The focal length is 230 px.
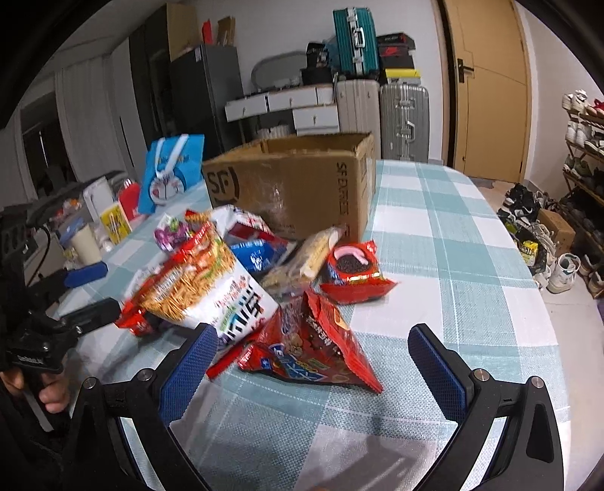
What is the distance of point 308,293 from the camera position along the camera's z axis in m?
0.102

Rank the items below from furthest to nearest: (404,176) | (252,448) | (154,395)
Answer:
(404,176) → (252,448) → (154,395)

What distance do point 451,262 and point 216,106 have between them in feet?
7.122

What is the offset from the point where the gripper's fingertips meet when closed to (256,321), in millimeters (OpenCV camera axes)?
(-43, 7, 32)

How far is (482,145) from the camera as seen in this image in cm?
140.8

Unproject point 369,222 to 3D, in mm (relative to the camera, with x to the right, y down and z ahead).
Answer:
(70, -50, 286)

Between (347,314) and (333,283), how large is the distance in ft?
0.092

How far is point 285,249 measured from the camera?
0.219 metres

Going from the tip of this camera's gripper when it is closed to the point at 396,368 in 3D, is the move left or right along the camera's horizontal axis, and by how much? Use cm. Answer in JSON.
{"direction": "right", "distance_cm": 5.6}

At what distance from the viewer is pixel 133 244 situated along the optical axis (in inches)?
13.91

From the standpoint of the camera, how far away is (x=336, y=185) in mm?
199

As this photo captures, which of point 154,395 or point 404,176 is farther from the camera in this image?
point 404,176

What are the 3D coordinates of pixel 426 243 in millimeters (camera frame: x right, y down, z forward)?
(129, -21, 243)

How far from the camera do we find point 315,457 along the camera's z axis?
101 mm

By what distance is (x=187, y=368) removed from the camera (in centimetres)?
7.3

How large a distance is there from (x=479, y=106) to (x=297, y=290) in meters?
2.145

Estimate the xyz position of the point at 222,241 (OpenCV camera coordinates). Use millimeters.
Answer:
(-65, -15, 158)

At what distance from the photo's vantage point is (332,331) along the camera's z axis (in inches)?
4.21

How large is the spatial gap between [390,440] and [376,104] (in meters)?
1.726

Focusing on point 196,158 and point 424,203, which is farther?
point 196,158

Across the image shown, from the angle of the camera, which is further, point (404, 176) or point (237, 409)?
point (404, 176)

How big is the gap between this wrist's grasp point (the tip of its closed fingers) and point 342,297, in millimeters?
59

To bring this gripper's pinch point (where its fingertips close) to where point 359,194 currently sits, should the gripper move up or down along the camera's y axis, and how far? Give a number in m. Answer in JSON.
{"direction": "up", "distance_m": 0.096}

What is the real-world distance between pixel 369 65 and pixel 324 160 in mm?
1649

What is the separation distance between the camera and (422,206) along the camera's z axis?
0.309m

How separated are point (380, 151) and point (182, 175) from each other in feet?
4.591

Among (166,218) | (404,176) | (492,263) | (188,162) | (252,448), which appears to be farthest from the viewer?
(188,162)
